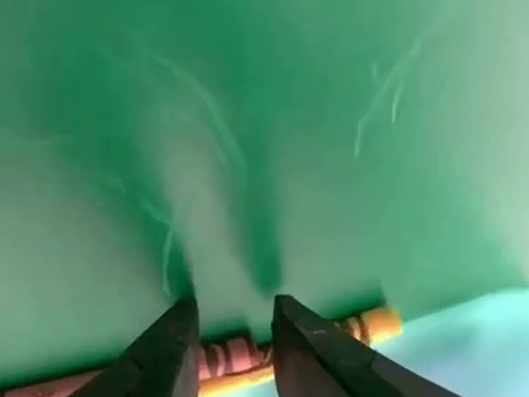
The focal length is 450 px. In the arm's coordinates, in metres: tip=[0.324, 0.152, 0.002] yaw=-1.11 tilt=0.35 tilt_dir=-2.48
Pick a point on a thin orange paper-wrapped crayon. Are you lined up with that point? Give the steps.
Thin orange paper-wrapped crayon: pixel (232, 364)
Spot straight below the gripper: (242, 305)
Error right in the image ≈ -0.003 m
Error up in the image ≈ -0.014 m
Image right, in the arm's axes = (cos(yaw), sin(yaw)) = (cos(-1.11), sin(-1.11)) = (0.445, -0.896)
Image up, in the arm's axes = (-sin(yaw), cos(yaw)) = (0.896, 0.445)
Move = error right × image right + error up × image up = -0.003 × (0.445, -0.896) + (-0.014) × (0.896, 0.445) = (-0.014, -0.004) m
Goal = tip + move = (0.324, 0.152) + (-0.014, -0.004) = (0.310, 0.148) m
Distance to move = √((-0.014)² + (-0.004)²) = 0.015 m
Lined up (within 0.02 m)? 0.015 < 0.02, so yes
